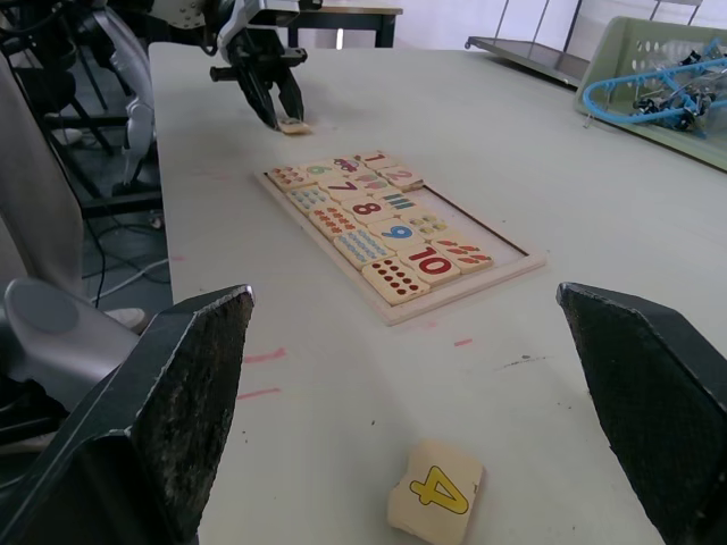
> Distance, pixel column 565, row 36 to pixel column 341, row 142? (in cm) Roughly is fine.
Approximately 81 cm.
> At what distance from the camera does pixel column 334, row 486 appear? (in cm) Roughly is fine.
The camera is 16 cm from pixel column 334, row 486.
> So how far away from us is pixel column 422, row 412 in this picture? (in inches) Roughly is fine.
7 in from the camera.
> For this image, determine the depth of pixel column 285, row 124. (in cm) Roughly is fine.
The depth is 45 cm.
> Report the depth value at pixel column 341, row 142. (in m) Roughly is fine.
Its depth is about 0.43 m.
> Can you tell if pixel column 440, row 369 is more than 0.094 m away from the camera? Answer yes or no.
Yes
